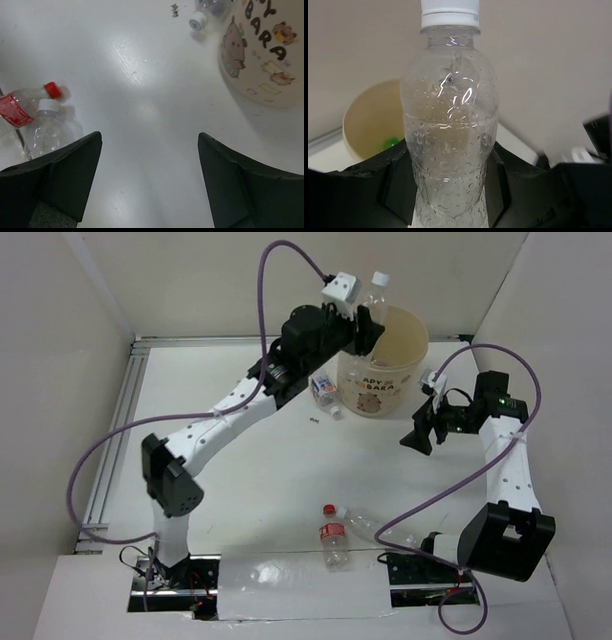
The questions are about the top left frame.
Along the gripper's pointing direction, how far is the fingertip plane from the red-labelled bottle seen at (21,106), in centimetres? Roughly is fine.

Around 13 centimetres forward.

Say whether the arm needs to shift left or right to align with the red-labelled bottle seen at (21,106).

Left!

